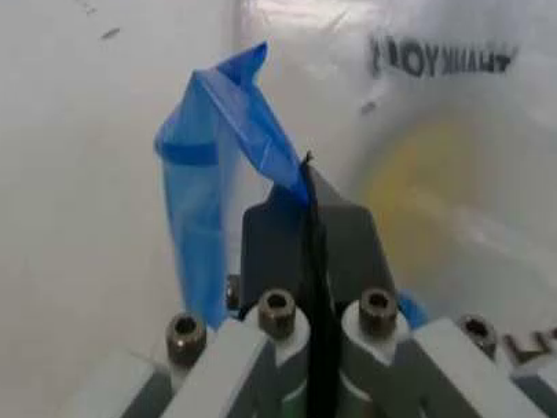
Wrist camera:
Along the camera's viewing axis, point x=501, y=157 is 40.2 cm out.
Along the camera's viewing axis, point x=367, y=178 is 32.1 cm out.
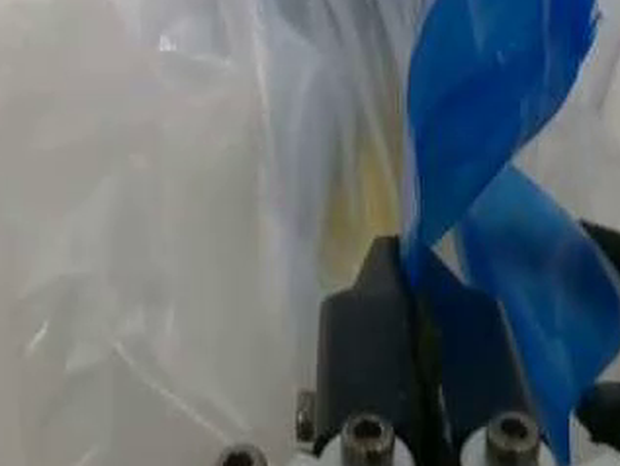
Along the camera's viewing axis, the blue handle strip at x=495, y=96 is 11.1 cm out.
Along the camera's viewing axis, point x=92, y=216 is 23.8 cm out.
